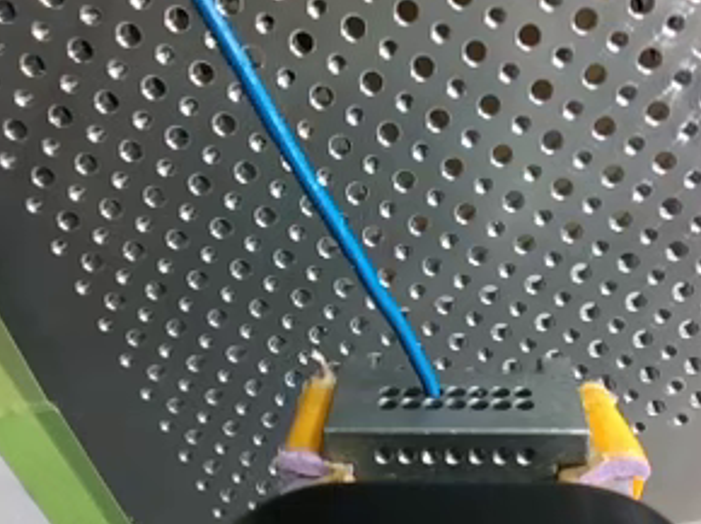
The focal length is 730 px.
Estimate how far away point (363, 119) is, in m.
0.281
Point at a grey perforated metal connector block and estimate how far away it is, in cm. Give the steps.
Location: (499, 431)
Opposite edges: (329, 420), (583, 420)
Size in pixels = 583 - 329 = 254 px
Physical size ≈ 3.9 cm
Depth = focal length · physical size / size in pixels = 730 · 3.9 / 254 = 11.2 cm
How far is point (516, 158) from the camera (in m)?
0.286
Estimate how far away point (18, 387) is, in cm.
34.9
